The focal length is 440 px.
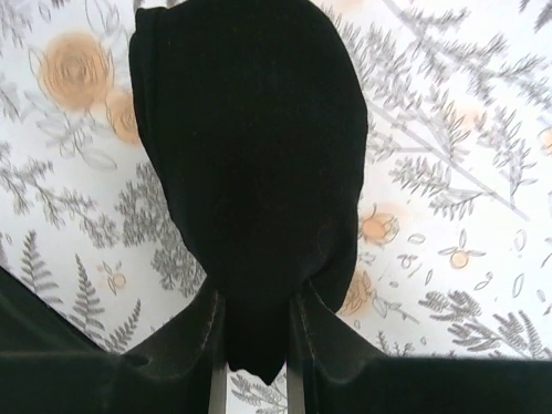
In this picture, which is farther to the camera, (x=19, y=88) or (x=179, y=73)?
(x=19, y=88)

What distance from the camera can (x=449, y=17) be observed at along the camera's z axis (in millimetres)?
228

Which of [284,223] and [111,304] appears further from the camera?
[111,304]

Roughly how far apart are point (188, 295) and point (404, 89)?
161 mm

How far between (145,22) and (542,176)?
0.209 meters

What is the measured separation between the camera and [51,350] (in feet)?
0.804

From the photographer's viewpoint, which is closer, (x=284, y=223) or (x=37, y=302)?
(x=284, y=223)

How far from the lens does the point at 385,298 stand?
23.7 cm

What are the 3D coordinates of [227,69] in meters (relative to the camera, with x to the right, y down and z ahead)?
(-0.014, -0.040, 0.128)

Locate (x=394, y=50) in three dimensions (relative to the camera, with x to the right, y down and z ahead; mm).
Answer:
(61, -81, 230)

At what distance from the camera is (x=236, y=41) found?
0.130m

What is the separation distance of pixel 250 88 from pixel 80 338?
193 mm

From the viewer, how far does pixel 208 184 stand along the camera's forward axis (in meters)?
0.124

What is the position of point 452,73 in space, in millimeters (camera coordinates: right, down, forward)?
(92, -69, 229)

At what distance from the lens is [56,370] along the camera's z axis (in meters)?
0.032

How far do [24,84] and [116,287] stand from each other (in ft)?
0.402

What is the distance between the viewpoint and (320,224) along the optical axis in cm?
12.7

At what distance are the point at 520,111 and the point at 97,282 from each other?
24.7cm

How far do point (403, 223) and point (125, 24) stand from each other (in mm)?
183

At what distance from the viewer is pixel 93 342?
0.245 metres

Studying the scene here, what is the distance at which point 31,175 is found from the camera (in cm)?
23.9
